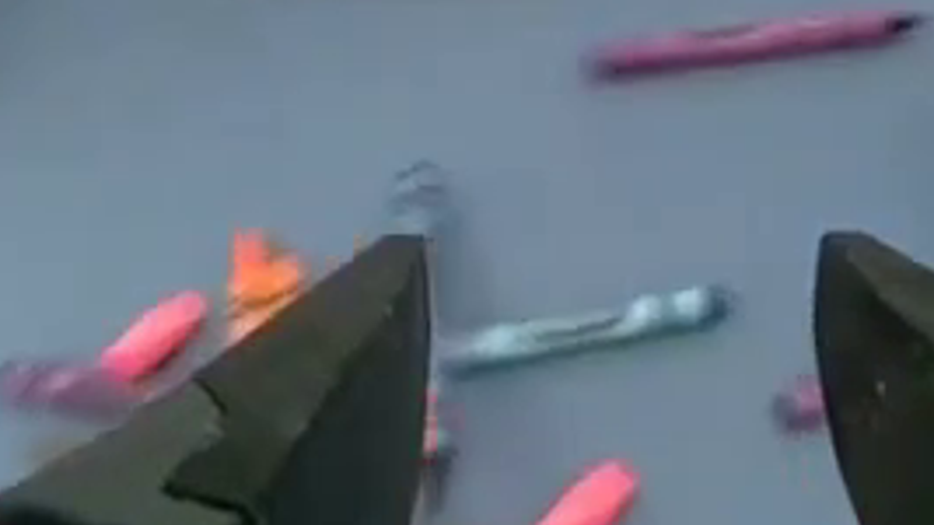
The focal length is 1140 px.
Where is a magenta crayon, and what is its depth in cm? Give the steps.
Position in the image: (844, 33)
Endpoints: (589, 63), (922, 21)
Apparent size = √((922 − 589)² + (63 − 21)²) = 336 px
Physical size ≈ 9.4 cm
Depth = focal length × physical size ÷ apparent size = 1140 × 9.4 ÷ 336 = 31.9 cm
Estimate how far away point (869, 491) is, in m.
0.093
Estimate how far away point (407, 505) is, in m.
0.092
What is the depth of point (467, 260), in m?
0.293
